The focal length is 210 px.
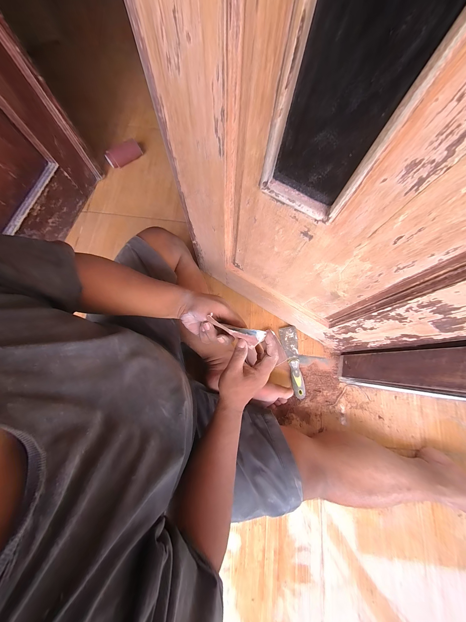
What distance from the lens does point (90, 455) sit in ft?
0.588

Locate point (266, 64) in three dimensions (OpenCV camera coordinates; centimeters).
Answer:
(2.6, -19.2, 16.0)

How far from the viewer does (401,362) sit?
15.42 inches

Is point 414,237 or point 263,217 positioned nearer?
point 414,237

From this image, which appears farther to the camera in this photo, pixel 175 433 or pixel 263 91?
pixel 175 433

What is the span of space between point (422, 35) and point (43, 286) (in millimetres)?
381

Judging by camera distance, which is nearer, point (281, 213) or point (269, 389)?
point (281, 213)

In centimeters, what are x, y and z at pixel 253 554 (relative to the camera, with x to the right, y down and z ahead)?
(4.9, 58.5, 49.4)

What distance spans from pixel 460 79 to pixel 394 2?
5.7cm

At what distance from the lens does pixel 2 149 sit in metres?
0.463

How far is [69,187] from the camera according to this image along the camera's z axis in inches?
24.64

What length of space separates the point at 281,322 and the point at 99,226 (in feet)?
2.209

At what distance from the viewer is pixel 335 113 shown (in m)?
0.171

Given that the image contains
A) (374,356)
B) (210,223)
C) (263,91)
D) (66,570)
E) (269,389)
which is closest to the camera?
(66,570)

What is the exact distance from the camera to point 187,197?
1.187 feet

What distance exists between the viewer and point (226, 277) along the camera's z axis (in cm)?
58.0

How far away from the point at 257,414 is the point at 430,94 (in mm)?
529

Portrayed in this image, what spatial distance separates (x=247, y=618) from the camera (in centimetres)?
47.3

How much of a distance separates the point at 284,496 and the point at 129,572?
32.9 cm

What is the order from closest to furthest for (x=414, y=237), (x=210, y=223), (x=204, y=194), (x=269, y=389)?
(x=414, y=237) → (x=204, y=194) → (x=210, y=223) → (x=269, y=389)

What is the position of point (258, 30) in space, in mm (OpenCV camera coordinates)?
(19, -204, 149)

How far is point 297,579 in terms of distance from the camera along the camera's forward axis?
483 mm

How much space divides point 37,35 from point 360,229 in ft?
4.892
